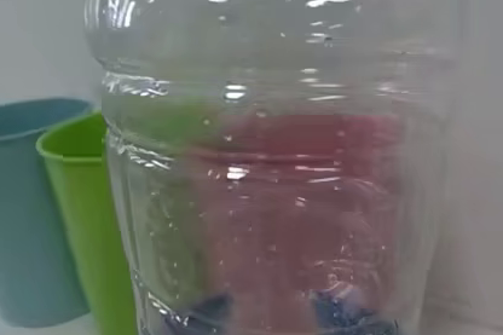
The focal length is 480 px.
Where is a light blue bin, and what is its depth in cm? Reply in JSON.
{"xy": [28, 263], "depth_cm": 49.9}
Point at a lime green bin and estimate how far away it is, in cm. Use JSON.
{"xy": [75, 160], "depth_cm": 37.4}
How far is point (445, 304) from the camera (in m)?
0.489
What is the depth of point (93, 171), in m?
0.375
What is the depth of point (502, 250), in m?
0.433
